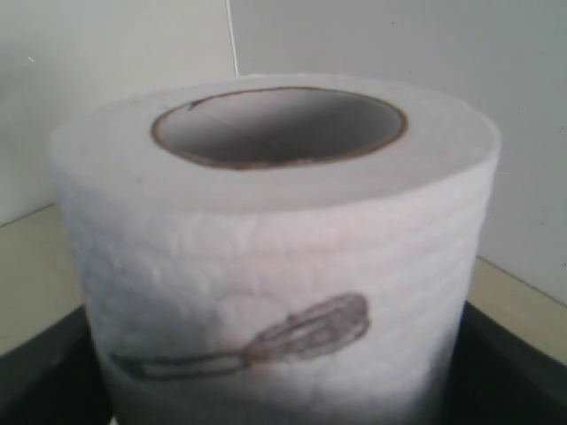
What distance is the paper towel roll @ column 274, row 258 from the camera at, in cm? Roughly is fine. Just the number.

6

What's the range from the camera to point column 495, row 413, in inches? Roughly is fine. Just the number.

3

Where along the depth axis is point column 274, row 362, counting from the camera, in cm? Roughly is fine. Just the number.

6

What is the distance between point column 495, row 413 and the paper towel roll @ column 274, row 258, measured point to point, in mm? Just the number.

52

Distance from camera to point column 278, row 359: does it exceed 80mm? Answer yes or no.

No

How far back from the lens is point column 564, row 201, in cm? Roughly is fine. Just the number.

41

